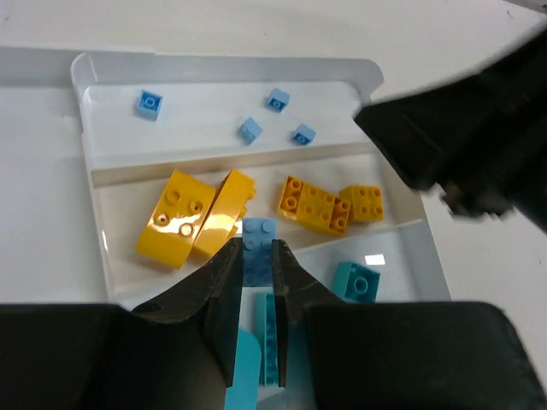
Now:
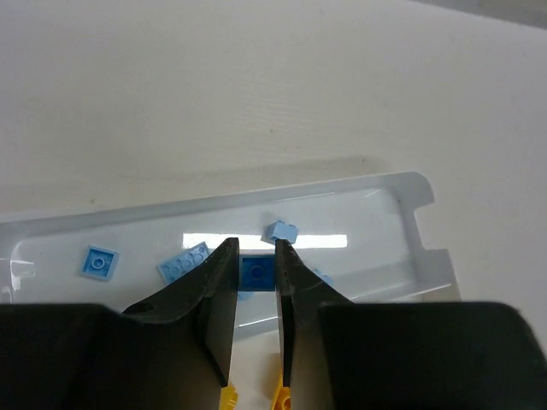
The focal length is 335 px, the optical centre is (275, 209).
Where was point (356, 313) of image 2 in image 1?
on the gripper
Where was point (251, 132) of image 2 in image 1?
[250, 33]
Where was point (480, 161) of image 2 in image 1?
[417, 73]
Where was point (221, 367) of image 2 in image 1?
on the gripper
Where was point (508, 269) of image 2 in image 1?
hidden
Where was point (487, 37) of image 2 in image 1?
out of view
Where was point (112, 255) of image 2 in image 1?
[158, 101]
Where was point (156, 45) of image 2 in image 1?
out of view
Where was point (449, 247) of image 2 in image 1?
hidden
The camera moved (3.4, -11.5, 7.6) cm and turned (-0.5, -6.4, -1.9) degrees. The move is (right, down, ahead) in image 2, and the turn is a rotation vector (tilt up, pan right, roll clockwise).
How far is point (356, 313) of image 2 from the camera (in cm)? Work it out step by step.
Match in image 1: it moves with the camera, so can't triangulate
Estimated depth: about 3.3 cm
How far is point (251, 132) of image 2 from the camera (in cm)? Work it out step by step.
Match in image 1: (250, 33)
Lens distortion: small
With the camera's turn undone = (250, 33) rotated by (0.5, 6.4, 1.9) degrees = (293, 29)
Shift in y = 29 - 132 = -103 px
Pixels from centre = 29 - 209 = -180 px
Depth = (focal length * move down - pixels from centre * move ahead) / shift = (335 * (-11.5) - (-180) * 7.6) / (-103) = (-3852.5 - (-1368)) / (-103) = -2484.5 / (-103) = 24.1 cm
